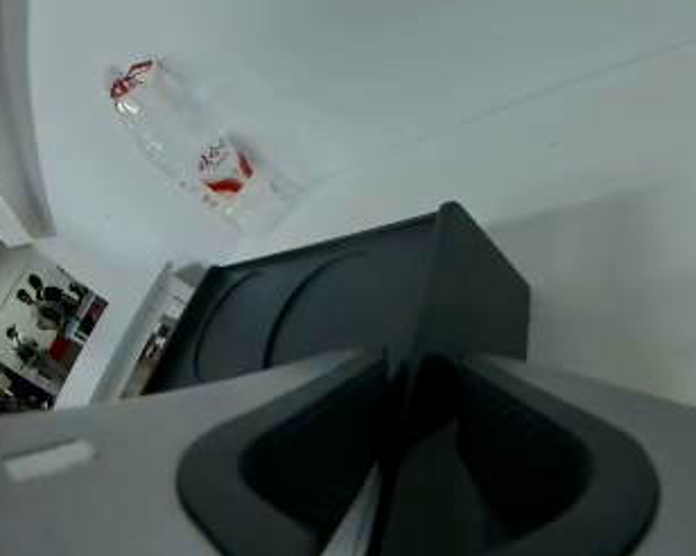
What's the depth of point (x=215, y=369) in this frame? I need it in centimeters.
20.5 cm
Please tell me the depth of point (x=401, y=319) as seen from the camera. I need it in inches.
5.4 in
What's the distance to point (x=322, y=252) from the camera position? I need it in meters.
0.188 m
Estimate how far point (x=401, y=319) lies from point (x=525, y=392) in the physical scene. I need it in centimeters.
6.2 cm
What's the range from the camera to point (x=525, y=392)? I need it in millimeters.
79 mm
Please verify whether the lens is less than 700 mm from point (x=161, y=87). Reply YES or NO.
YES
